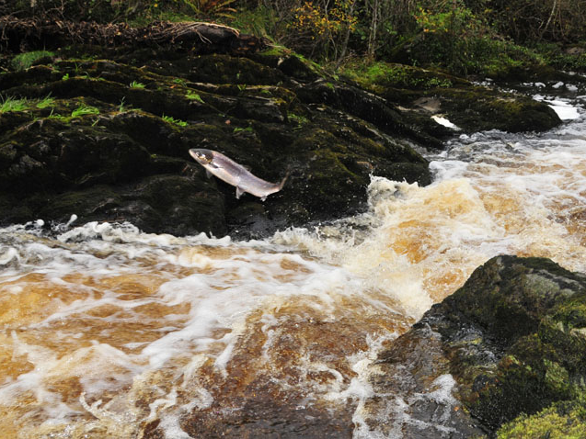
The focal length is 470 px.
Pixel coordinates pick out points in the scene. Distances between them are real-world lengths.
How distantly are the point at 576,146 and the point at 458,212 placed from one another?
4.50 metres

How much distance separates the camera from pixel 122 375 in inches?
125

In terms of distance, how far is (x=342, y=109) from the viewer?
9091 mm

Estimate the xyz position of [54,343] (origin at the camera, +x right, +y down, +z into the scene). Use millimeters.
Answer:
(-1732, 909, 3531)

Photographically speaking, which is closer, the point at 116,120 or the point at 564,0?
the point at 116,120

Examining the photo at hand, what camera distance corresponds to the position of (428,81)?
13.2 metres

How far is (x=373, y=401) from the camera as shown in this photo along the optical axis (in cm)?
275

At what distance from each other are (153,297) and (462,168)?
19.7 ft

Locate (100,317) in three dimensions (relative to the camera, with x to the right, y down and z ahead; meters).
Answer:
(-1.57, 0.80, 3.94)

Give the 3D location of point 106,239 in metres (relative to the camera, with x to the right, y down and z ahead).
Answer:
(-2.04, 0.22, 5.28)

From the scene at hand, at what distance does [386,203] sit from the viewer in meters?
6.69

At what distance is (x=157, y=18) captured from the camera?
11.2 metres

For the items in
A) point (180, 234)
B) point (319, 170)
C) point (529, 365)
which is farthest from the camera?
point (319, 170)

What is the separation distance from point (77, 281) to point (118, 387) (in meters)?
1.72

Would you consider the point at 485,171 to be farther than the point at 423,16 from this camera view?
No

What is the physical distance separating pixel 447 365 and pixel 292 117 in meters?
5.79

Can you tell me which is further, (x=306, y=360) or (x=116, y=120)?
(x=116, y=120)

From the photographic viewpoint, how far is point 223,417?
2721 mm

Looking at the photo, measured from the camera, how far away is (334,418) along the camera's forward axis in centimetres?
265

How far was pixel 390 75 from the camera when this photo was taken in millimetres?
13544

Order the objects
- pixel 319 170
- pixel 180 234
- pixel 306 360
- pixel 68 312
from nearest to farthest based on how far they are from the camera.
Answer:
1. pixel 306 360
2. pixel 68 312
3. pixel 180 234
4. pixel 319 170

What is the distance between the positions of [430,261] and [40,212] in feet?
14.6

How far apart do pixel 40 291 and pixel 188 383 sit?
6.36 feet
